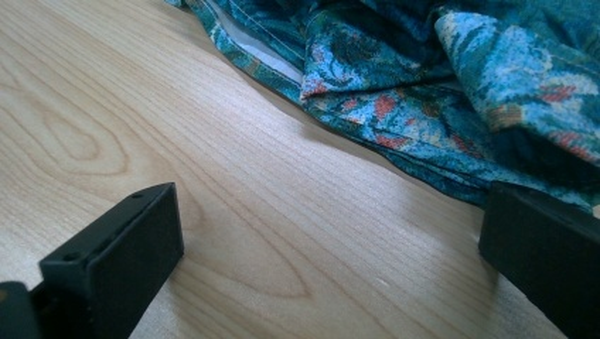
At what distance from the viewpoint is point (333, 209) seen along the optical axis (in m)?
0.102

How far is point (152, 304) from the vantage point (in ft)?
0.293

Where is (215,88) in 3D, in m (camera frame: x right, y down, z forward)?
(-0.034, -0.033, 0.126)

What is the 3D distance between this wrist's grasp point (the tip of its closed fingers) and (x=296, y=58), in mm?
54

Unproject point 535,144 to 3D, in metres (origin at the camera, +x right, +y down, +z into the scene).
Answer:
(0.071, -0.007, 0.092)

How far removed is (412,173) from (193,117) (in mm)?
84

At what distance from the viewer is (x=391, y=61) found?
11.5cm

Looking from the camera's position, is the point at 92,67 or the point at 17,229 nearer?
the point at 17,229

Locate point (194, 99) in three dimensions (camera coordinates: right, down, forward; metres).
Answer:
(-0.042, -0.028, 0.123)

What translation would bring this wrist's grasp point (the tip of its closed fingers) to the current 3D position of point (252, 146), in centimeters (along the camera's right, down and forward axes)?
(-2.6, -1.5, 0.1)

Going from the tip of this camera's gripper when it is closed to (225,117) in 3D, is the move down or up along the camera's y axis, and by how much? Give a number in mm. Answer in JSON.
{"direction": "up", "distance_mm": 26}

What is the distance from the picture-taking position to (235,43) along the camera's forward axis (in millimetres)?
130

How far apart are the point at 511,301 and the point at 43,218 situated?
5.85 inches

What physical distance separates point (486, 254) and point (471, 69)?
5.4cm

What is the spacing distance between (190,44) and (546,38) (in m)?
0.131

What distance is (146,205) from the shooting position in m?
0.070

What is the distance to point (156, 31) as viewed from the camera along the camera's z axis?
0.466 feet

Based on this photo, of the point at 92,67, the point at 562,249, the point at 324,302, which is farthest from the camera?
the point at 92,67

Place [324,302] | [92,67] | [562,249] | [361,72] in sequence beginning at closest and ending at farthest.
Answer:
[562,249]
[324,302]
[361,72]
[92,67]

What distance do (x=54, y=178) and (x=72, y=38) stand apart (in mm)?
73

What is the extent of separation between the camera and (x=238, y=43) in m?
0.130

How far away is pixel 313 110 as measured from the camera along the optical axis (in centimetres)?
10.9

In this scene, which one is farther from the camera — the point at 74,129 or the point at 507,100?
the point at 74,129

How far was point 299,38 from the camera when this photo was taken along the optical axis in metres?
0.129

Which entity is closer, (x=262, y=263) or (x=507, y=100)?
(x=507, y=100)

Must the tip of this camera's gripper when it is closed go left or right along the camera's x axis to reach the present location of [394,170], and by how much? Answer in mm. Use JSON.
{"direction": "right", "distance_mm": 24}
